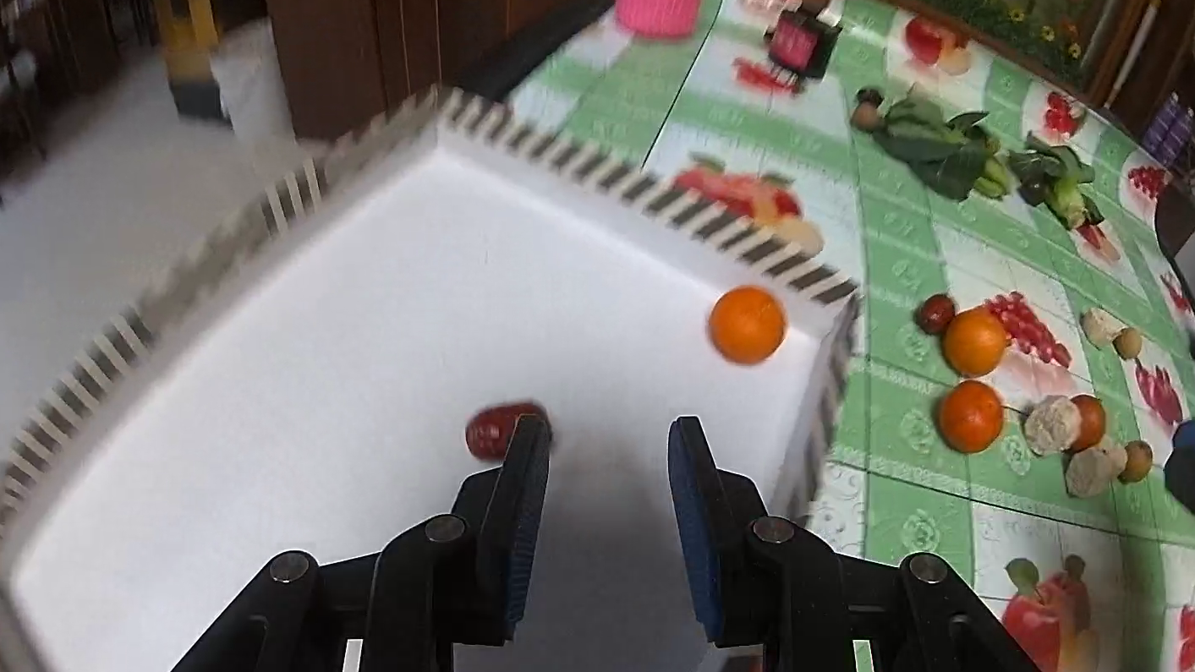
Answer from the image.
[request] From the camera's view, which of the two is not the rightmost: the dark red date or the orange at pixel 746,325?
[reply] The dark red date
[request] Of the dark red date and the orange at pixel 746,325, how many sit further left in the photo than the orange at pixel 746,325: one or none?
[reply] One
